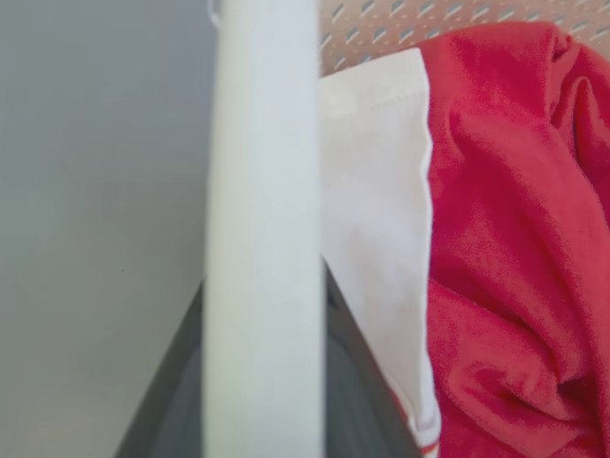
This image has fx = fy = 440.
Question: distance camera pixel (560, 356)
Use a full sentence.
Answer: As far as I can tell, pixel (560, 356) is 0.116m from the camera.

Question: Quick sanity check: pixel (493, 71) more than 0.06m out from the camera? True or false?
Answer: True.

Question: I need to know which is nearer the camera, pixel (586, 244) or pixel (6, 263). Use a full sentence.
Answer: Of pixel (6, 263) and pixel (586, 244), the one nearer the lens is pixel (586, 244).

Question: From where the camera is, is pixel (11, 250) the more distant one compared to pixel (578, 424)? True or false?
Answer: True.

